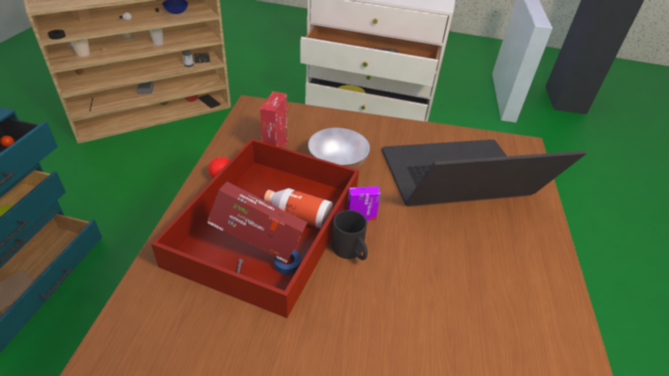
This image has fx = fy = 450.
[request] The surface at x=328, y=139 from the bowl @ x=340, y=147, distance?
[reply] 0.041 m.
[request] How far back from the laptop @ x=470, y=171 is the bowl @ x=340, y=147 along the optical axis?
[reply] 0.283 m.
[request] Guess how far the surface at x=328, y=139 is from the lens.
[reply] 1.267 m.
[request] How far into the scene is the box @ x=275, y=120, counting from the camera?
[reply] 1.155 m.
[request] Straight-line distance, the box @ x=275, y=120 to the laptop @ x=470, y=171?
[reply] 0.497 m.
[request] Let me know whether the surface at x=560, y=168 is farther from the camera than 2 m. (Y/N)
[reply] N.
